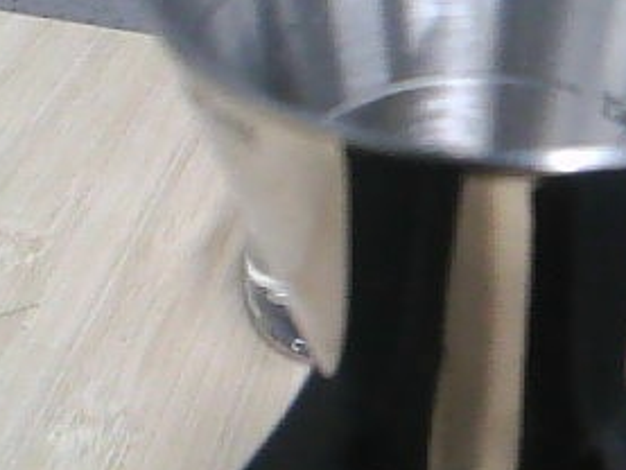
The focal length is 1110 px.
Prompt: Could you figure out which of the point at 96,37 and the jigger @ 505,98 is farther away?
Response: the point at 96,37

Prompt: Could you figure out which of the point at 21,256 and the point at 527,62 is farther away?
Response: the point at 21,256

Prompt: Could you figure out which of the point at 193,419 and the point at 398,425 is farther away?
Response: the point at 193,419

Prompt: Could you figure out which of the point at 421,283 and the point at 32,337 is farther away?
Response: the point at 32,337

